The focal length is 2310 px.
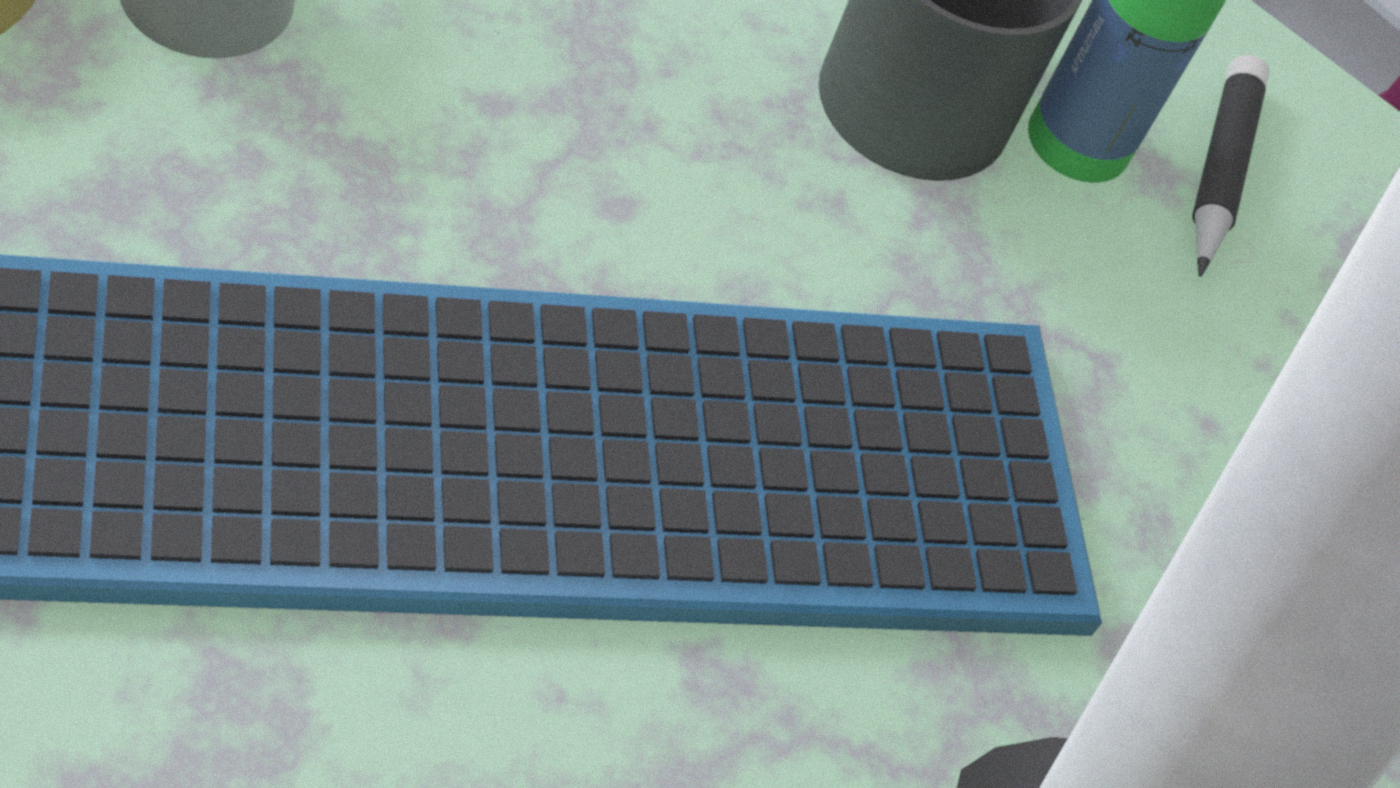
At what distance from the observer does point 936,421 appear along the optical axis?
0.85 meters

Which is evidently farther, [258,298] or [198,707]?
[258,298]

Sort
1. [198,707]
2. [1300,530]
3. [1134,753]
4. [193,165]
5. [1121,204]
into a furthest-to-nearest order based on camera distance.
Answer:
[1121,204] → [193,165] → [198,707] → [1134,753] → [1300,530]

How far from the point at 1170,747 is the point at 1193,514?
1.228 feet

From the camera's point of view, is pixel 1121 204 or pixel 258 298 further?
pixel 1121 204

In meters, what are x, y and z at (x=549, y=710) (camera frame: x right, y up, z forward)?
(-0.050, -0.104, 0.762)

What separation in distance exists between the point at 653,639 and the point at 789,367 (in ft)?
0.39

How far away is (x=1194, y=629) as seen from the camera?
0.48 meters

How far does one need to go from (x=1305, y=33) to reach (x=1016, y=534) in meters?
1.74

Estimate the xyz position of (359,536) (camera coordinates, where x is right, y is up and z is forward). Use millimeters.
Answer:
(-112, -47, 762)

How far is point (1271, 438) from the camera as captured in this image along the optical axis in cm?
44.6

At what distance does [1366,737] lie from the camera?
47.7 cm

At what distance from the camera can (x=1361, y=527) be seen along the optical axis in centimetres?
42.6

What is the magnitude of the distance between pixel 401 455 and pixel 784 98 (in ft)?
0.83

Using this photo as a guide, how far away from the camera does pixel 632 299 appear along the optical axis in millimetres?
848

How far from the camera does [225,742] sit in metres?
0.73

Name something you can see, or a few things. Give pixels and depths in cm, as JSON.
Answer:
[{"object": "marker", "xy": [1228, 155], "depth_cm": 96.0}]

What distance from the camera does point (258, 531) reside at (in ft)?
2.47
